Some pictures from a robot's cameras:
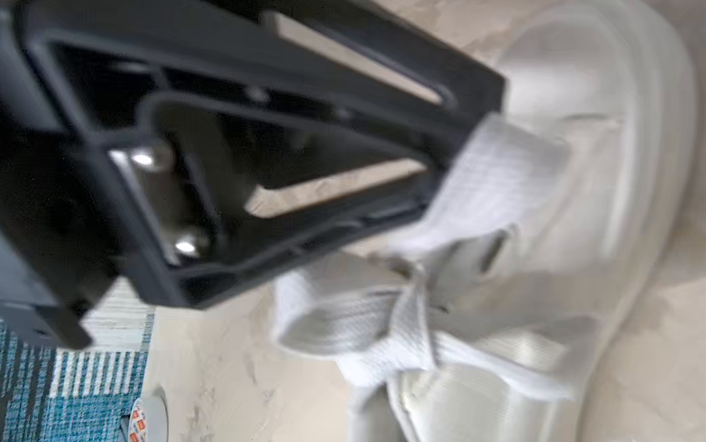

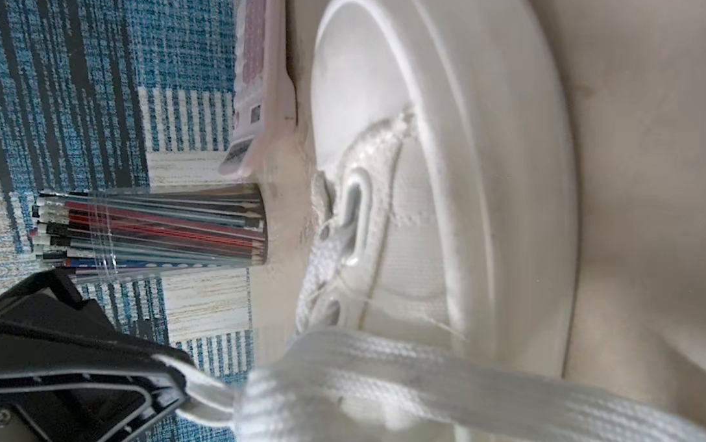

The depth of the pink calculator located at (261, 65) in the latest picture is 0.328 meters.
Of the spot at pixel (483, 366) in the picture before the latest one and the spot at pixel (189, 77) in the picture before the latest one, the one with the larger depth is the spot at pixel (483, 366) in the picture before the latest one.
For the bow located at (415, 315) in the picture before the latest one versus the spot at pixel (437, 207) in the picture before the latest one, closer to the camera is the spot at pixel (437, 207) in the picture before the latest one.
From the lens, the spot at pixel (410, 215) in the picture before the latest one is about 0.100 meters away.
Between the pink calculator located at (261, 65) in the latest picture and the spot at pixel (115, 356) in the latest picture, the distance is 0.221 meters.
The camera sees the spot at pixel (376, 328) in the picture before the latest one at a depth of 0.142 meters.
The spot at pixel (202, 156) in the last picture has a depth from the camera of 0.602 meters.
